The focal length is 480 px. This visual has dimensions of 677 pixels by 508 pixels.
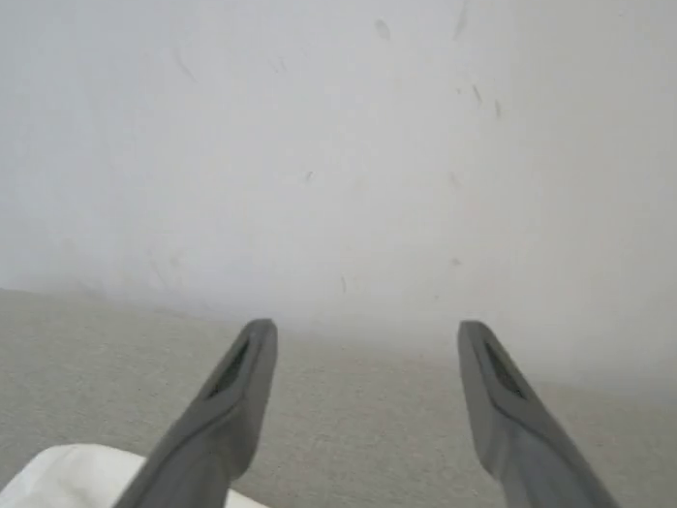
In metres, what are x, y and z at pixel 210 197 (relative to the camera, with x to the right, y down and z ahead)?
(-0.143, -0.062, 0.542)

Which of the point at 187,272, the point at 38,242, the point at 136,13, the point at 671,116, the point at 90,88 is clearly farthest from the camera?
the point at 38,242

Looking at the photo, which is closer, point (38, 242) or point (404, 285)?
point (404, 285)

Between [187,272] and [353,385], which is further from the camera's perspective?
[187,272]

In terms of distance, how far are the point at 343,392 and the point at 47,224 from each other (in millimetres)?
517

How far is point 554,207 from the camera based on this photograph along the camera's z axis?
41.0cm

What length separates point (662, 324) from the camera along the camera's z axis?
42.8 centimetres

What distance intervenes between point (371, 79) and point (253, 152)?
0.484 ft

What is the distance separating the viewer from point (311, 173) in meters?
0.480

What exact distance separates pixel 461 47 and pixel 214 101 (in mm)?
240

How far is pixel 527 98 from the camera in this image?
37.2 centimetres

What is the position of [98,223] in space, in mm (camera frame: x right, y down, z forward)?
(-310, -39, 634)

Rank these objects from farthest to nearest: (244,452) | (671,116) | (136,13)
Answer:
1. (136,13)
2. (671,116)
3. (244,452)

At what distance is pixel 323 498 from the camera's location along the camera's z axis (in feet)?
0.970

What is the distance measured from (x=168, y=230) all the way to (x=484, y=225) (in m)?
0.377

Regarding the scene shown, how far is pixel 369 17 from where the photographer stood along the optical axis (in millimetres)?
385

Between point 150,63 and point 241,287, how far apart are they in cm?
26.6

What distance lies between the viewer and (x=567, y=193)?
39.9 centimetres

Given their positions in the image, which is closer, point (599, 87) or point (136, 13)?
point (599, 87)

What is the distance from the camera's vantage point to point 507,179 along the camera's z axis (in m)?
0.412

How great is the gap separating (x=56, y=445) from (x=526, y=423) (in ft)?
1.229

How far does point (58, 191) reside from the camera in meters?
0.627

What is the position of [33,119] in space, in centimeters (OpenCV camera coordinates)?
(-35.6, -15.6, 57.7)
